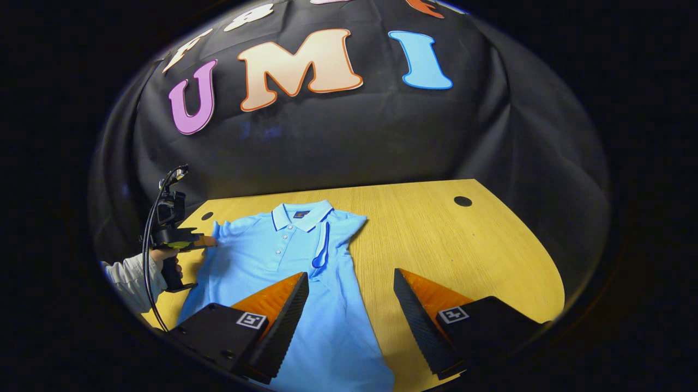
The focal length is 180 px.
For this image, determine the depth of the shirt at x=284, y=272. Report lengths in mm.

287mm

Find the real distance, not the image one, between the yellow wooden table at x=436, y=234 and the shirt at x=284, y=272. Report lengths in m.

0.321m

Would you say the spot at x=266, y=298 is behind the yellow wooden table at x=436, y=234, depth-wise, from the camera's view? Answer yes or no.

no

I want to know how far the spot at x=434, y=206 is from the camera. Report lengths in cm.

42.2cm

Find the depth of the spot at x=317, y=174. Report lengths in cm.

53.2cm

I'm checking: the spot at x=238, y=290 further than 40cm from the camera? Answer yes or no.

no

